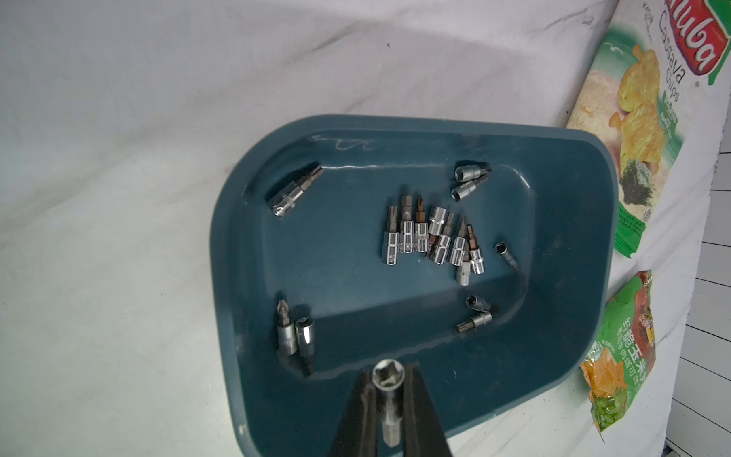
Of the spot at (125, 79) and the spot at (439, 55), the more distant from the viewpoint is the spot at (439, 55).
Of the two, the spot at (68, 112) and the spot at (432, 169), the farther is the spot at (432, 169).
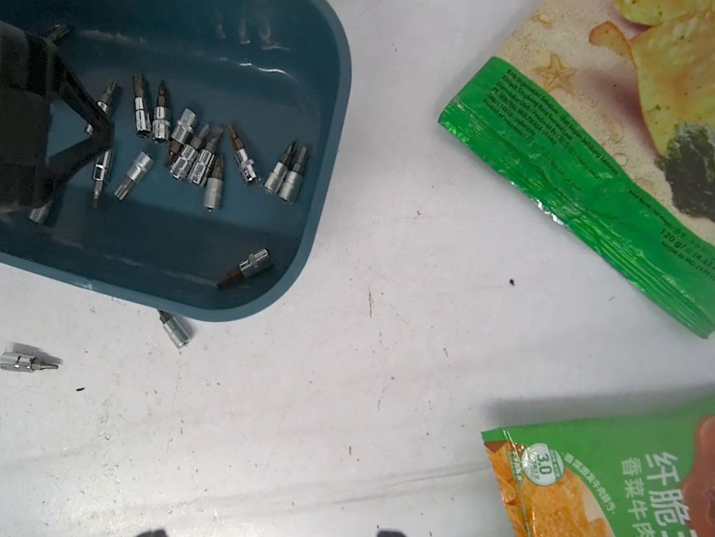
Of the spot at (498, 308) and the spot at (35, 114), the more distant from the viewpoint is the spot at (498, 308).
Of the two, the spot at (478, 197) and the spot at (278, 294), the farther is the spot at (478, 197).
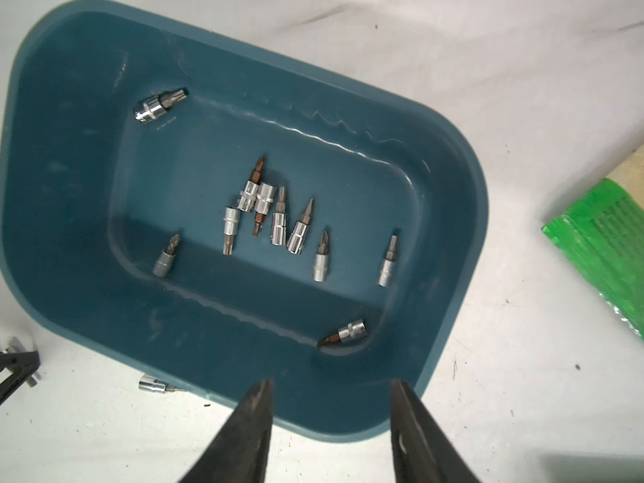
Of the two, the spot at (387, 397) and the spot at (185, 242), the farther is the spot at (185, 242).
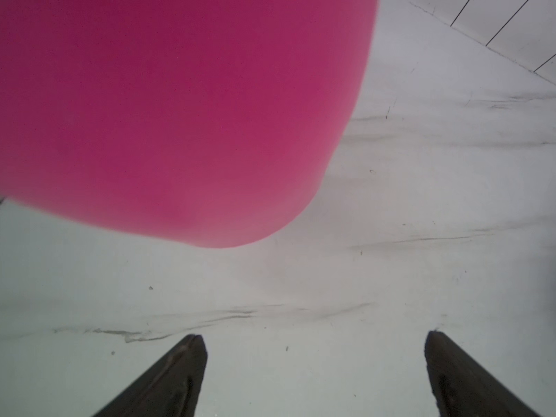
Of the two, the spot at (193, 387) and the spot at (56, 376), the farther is the spot at (56, 376).
